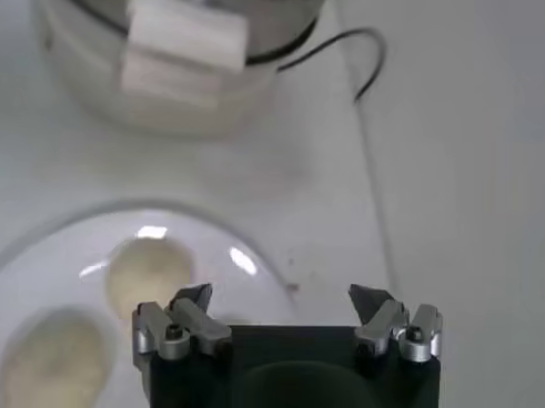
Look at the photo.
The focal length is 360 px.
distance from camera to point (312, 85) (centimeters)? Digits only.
48.3

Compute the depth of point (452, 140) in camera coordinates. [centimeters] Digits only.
45.3

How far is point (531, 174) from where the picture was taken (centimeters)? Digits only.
35.7

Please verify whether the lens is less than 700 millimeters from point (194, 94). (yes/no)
yes

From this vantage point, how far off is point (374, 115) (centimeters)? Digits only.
50.7

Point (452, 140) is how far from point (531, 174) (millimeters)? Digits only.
112

